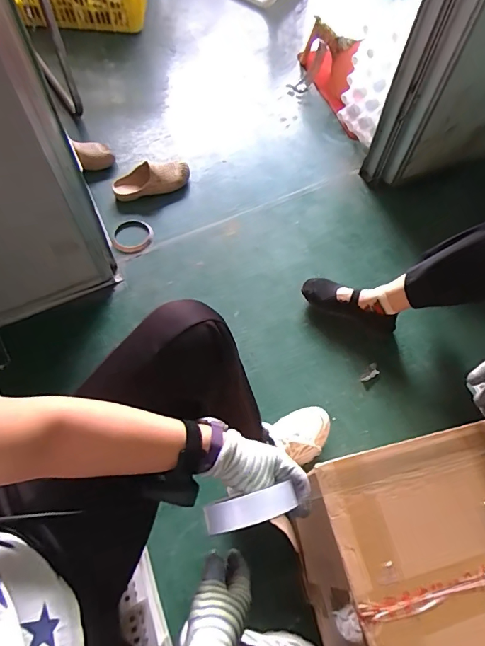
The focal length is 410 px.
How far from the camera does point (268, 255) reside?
116.2 centimetres

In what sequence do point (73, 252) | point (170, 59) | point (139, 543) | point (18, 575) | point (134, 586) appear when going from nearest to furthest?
point (18, 575) → point (139, 543) → point (134, 586) → point (73, 252) → point (170, 59)

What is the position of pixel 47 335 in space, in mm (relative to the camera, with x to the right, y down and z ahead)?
(-494, 26, 1081)

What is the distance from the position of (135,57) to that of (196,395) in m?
1.658

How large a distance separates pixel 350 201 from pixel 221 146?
0.490 metres

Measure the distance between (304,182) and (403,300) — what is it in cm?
55.2

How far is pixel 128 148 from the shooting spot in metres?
1.435

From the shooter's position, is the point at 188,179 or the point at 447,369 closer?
the point at 447,369

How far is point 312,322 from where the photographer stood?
3.481ft

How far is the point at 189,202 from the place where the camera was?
1.268 m

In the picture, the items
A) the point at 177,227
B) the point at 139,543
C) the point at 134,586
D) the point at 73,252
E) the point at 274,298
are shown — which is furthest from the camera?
the point at 177,227

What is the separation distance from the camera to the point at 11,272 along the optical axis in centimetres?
99.8

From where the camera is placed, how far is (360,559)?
0.526 metres

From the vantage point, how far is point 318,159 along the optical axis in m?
1.346

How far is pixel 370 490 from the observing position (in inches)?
22.19

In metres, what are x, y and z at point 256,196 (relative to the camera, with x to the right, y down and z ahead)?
(0.047, -0.402, 1.275)

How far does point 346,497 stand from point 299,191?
970mm

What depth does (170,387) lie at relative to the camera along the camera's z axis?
0.587 meters

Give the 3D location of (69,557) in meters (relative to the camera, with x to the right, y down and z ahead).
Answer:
(-0.193, 0.262, 0.490)

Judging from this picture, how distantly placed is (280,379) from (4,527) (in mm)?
629

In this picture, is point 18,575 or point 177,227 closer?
point 18,575

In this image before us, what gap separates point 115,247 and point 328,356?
65.8 cm
